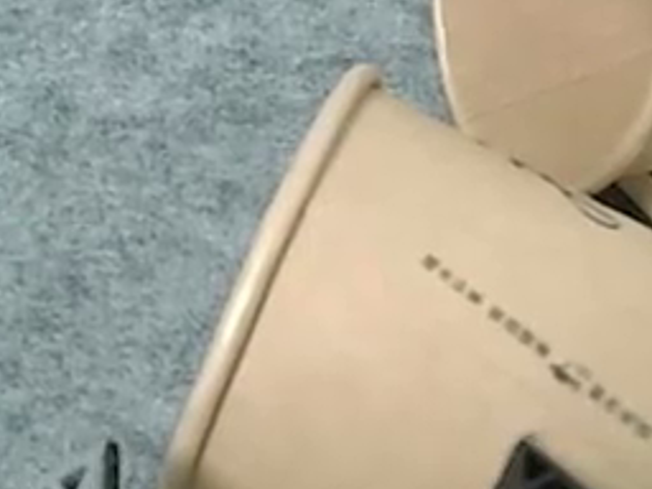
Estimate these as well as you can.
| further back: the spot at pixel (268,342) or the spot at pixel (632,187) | the spot at pixel (632,187) |
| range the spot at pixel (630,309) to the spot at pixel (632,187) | 3.2 inches |
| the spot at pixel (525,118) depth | 8.2 inches |
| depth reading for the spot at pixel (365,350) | 4.9 inches |
